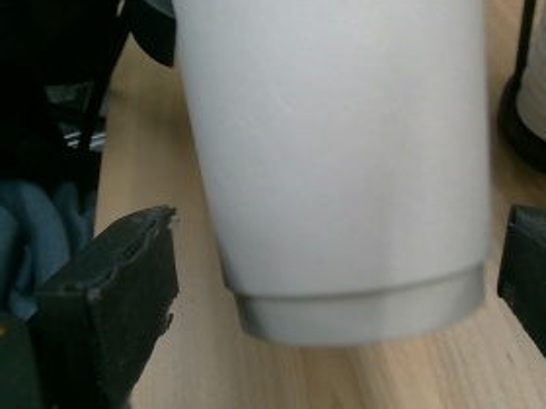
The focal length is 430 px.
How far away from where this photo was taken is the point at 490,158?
241 millimetres

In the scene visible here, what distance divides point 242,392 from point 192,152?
6.56 inches

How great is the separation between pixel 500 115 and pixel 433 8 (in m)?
0.199

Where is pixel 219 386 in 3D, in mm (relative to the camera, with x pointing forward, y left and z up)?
(205, 25, -88)

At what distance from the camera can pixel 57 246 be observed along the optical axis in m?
0.272

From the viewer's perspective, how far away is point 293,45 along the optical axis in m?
0.083

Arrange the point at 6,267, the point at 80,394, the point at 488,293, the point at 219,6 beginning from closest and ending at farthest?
the point at 80,394
the point at 219,6
the point at 488,293
the point at 6,267

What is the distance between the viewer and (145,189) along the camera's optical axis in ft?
0.959

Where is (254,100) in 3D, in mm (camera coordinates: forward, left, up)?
(88, 4, 22)

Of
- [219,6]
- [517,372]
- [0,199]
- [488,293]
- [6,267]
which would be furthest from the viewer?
[0,199]

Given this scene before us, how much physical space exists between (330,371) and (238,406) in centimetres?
4.6

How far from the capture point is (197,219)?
10.54 inches

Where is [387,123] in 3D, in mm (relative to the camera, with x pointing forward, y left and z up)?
(84, -23, 16)

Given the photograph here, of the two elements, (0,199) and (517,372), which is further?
(0,199)

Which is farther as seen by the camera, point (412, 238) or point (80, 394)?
point (412, 238)

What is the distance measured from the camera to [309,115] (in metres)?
0.085

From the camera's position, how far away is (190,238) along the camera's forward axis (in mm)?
260

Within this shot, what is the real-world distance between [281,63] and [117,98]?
1.013ft

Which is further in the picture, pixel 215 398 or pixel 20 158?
pixel 20 158

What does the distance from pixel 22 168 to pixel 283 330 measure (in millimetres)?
284

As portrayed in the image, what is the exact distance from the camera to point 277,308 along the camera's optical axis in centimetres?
9.7

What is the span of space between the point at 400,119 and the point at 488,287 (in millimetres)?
152

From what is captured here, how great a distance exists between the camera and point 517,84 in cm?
24.1
